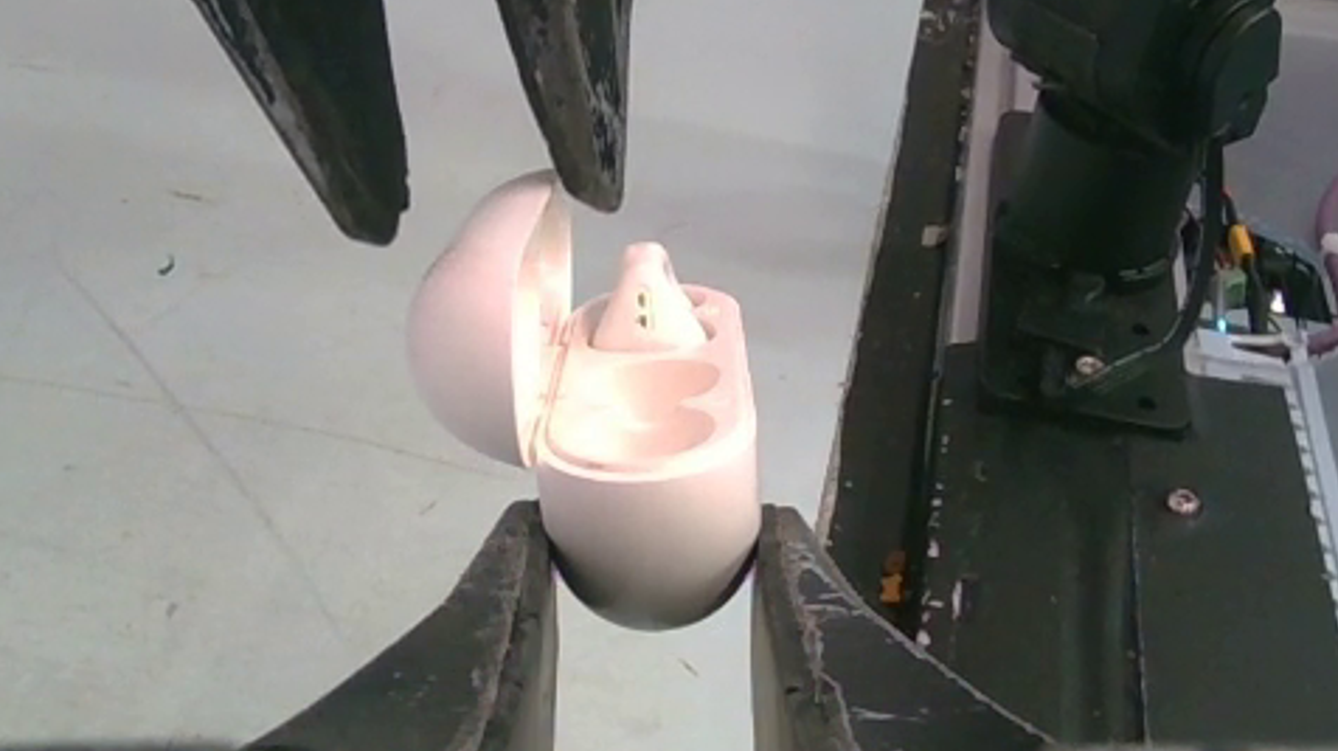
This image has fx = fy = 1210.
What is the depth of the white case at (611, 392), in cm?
12.4
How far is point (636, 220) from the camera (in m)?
0.486
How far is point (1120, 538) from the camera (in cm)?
36.5
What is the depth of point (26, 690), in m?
0.309
